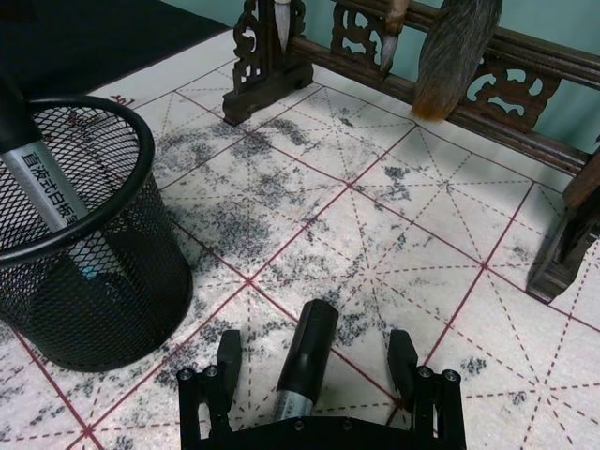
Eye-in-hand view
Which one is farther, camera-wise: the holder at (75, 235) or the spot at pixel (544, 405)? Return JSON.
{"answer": "spot at pixel (544, 405)"}

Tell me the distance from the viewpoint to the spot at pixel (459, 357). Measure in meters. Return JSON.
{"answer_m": 0.185}

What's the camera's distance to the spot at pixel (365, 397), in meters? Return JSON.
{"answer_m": 0.172}

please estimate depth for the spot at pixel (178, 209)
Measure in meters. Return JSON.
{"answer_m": 0.245}

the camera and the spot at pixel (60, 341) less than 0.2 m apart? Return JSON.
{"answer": true}

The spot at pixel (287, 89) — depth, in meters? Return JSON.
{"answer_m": 0.332}

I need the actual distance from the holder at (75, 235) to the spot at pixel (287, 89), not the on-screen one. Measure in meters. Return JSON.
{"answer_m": 0.261}

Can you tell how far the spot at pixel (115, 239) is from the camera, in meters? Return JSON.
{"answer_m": 0.130}

